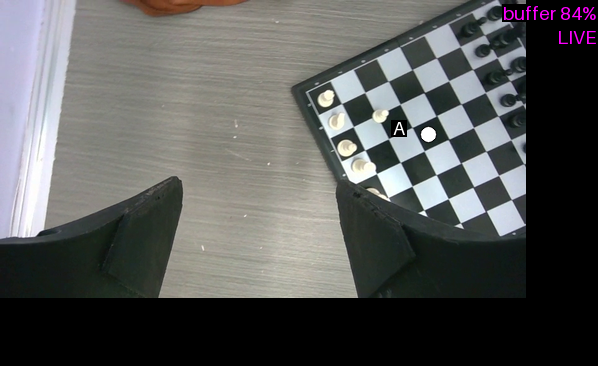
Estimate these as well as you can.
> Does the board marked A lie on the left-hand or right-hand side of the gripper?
right
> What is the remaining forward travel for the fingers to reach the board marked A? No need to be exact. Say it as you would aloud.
fourteen centimetres
